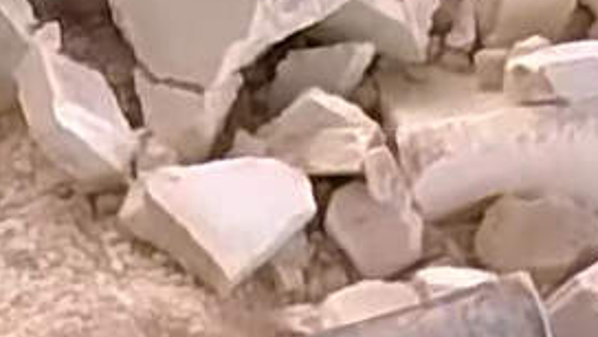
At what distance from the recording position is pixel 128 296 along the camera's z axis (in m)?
0.670

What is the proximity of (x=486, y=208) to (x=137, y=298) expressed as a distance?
0.194 metres

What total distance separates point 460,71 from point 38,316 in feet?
0.913

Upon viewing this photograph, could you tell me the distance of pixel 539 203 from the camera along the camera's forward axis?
71.1cm

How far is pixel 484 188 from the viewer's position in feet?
2.278

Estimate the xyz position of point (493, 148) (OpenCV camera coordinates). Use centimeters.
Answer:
(9.8, -1.0, 68.3)

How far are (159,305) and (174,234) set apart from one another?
3.9 cm

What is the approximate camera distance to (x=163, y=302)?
0.670m

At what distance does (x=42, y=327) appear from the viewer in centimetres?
64.8

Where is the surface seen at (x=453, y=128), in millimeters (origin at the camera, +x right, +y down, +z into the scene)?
(79, -20, 684)

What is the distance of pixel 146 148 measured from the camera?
734 mm

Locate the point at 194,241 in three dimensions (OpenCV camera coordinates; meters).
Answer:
(-0.052, 0.036, 0.679)

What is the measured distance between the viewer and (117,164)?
702mm

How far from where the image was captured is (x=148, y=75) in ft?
2.465

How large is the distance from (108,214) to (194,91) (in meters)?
0.082

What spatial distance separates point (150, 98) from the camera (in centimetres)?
75.1
